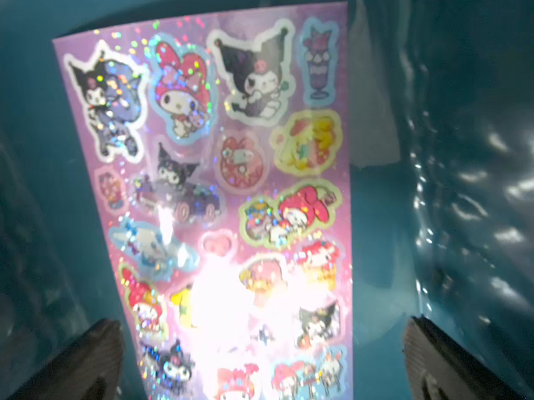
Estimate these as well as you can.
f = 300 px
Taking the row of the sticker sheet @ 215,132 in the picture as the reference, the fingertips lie below it.
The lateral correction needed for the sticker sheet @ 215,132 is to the left.
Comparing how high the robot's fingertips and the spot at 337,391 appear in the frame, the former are higher.
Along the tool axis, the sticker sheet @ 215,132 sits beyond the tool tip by 2.6cm.
